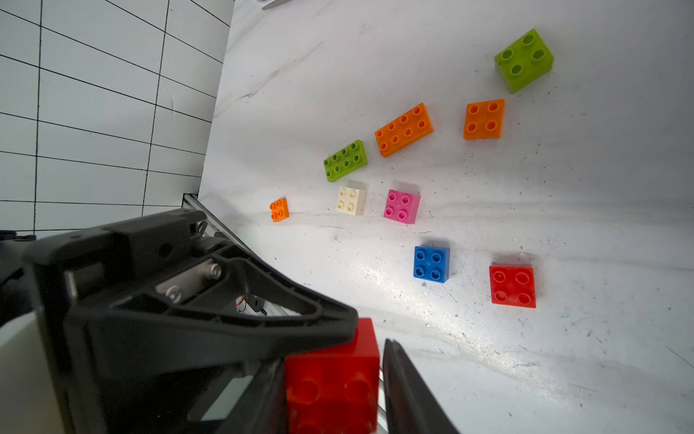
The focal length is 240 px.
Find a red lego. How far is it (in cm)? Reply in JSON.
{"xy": [331, 375], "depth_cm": 7.7}
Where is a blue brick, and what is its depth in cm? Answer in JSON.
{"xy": [430, 258], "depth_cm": 25.4}
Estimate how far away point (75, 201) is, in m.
0.52
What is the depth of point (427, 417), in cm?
6.1
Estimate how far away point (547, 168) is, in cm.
21.3
